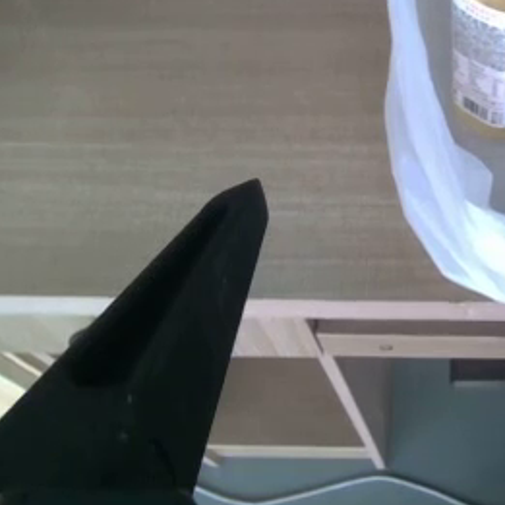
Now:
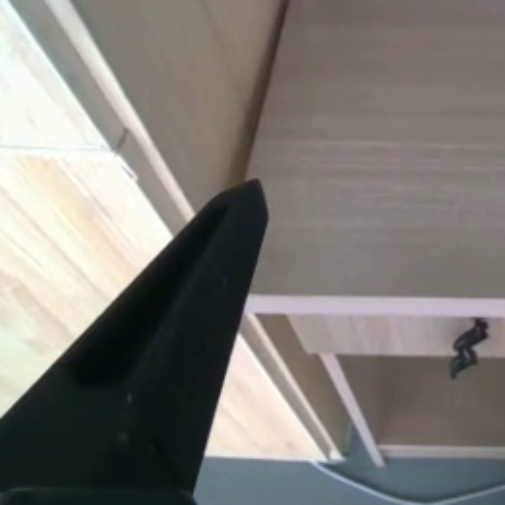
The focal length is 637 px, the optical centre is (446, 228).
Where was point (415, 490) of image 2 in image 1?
[242, 489]
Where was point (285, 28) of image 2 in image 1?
out of view
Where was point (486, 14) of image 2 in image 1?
[180, 14]
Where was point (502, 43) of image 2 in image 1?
[184, 43]
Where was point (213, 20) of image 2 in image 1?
out of view
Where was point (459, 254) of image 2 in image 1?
[59, 253]
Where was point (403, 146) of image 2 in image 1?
[46, 146]
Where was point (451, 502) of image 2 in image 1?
[281, 500]
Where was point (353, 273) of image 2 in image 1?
out of view
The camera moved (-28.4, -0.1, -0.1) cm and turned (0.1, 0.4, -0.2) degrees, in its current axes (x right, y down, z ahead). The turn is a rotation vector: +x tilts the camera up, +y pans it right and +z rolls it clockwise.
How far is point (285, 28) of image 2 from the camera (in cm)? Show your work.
Match in image 1: out of view, so can't triangulate
Depth ≈ 56.6 cm
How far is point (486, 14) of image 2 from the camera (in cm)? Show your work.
Match in image 1: (180, 14)
Lens distortion: small
With the camera's turn undone = (180, 14) rotated by (-0.1, -0.4, 0.2) degrees = (176, 14)
Disparity in x = 176 - 486 = -310 px
Pixels from centre = 176 - 446 = -270 px
Depth = (focal length × move right - pixels from centre × move ahead) / disparity = (637 × (-28.4) - (-270) × (-0.1)) / (-310) = (-18090.8 - 27) / (-310) = -18117.8 / (-310) = 58.4 cm
